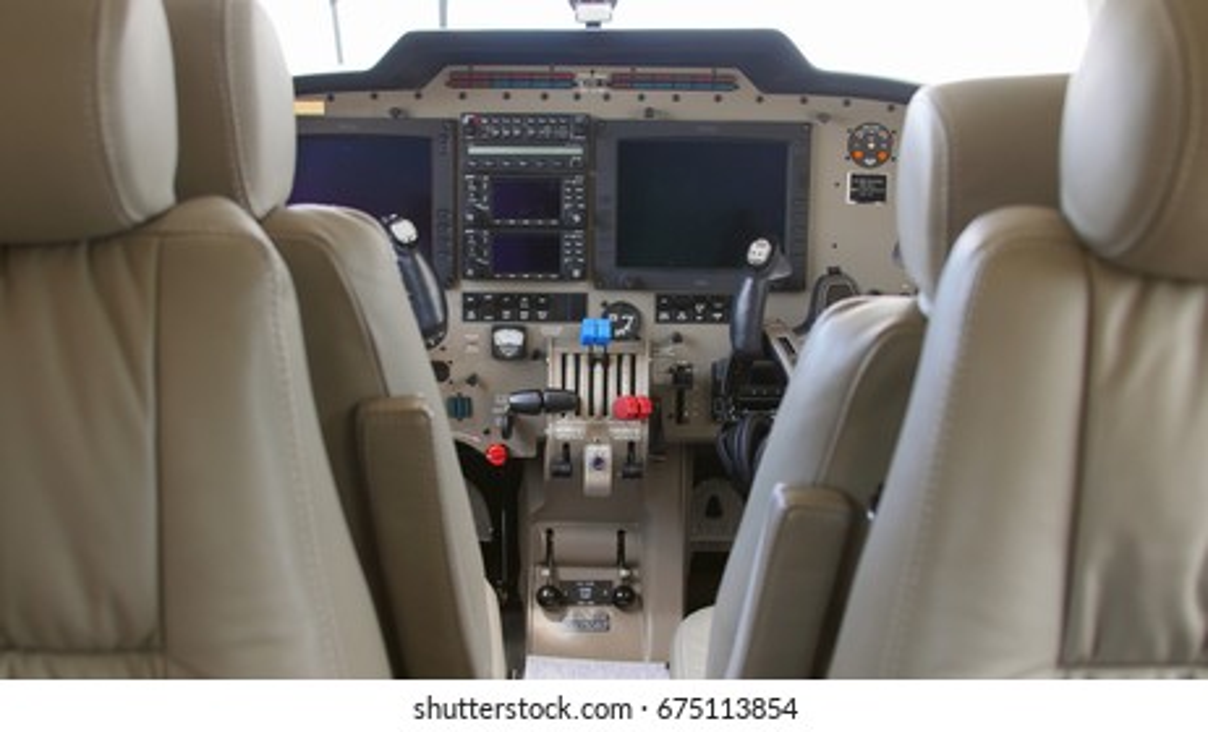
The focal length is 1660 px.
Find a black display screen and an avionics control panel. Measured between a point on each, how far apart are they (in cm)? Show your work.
Black display screen: at (696, 202), depth ≈ 230.6 cm
Avionics control panel: at (524, 197), depth ≈ 230.5 cm
Gap across the image ≈ 24.0 cm
Depth gap = 230.6 − 230.5 = 0.1 cm
Distance = √(gap across the image² + depth gap²) = √(24.0² + 0.1²) = 24.0 cm
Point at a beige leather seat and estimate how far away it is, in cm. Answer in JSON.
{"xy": [866, 385], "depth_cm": 137.8}
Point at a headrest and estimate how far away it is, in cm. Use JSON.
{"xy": [973, 163], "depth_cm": 131.0}
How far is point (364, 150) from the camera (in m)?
2.306
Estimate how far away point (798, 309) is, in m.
2.335
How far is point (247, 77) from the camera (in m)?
1.331
